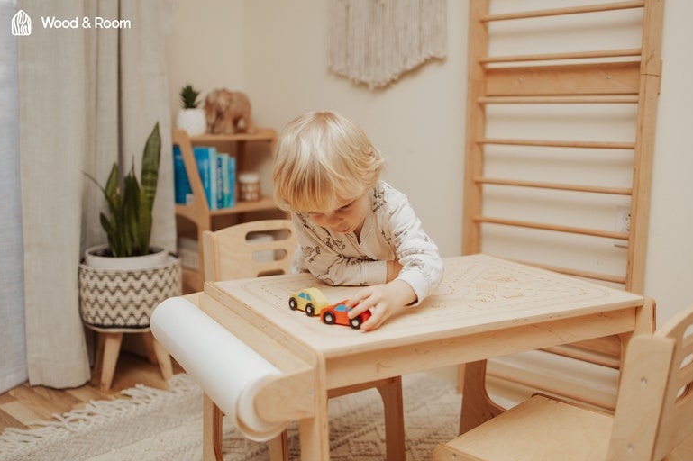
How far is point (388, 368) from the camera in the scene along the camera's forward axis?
1.17 meters

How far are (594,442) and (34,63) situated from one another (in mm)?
2094

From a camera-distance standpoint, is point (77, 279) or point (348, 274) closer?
point (348, 274)

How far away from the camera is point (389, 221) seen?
1.52m

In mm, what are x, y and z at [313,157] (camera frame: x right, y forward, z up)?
(-67, 1323, 148)

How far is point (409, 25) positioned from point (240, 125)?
0.99 m

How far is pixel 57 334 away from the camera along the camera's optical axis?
7.82 feet

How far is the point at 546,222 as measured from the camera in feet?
7.46

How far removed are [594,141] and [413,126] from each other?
0.75m

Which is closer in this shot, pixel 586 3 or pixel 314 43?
pixel 586 3

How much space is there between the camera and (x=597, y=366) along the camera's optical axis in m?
2.18

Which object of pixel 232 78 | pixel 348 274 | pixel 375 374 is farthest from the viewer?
pixel 232 78

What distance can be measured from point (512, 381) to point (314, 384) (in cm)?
143

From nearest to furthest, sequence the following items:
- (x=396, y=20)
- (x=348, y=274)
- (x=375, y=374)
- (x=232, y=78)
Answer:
(x=375, y=374)
(x=348, y=274)
(x=396, y=20)
(x=232, y=78)

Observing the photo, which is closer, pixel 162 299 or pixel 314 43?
pixel 162 299

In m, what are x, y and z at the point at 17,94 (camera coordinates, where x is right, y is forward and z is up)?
(-1.15, 2.30, 0.47)

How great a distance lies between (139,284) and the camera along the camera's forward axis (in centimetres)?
234

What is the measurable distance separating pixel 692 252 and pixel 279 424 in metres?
1.44

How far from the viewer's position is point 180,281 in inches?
99.5

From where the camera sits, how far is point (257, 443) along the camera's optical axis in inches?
79.0

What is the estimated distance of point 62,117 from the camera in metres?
2.34

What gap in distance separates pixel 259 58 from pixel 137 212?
113 centimetres

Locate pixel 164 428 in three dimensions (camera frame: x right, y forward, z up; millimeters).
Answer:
(-583, 2110, -633)
